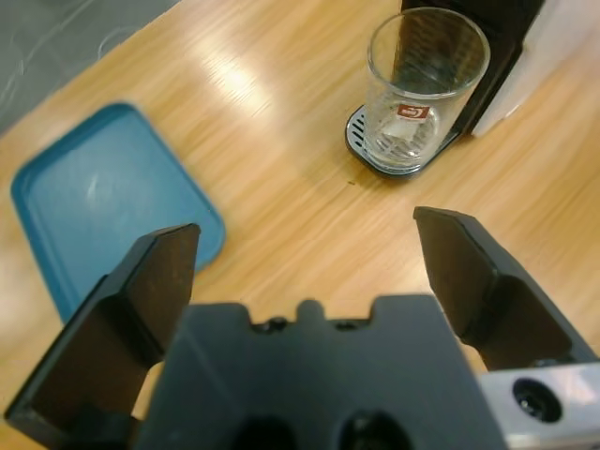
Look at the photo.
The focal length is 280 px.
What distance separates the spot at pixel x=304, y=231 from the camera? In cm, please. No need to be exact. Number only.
26
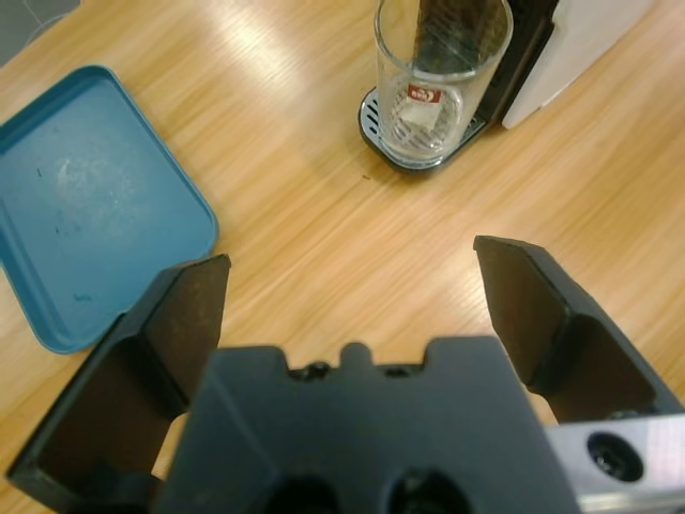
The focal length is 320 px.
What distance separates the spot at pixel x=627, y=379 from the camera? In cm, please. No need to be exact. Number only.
6
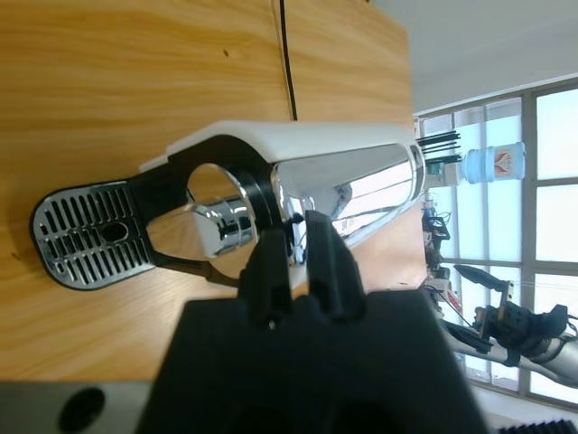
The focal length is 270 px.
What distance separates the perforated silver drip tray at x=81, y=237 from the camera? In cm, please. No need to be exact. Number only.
22
